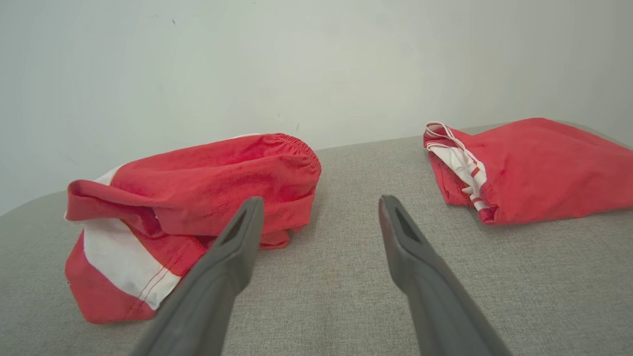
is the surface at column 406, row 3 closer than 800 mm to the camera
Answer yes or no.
Yes

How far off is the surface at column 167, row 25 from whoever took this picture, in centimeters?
57.6 cm

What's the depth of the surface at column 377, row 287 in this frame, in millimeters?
208 mm

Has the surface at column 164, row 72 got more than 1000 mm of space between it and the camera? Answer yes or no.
No

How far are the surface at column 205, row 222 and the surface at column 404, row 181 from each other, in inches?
8.4 in

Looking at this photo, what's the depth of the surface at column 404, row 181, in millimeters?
322 mm

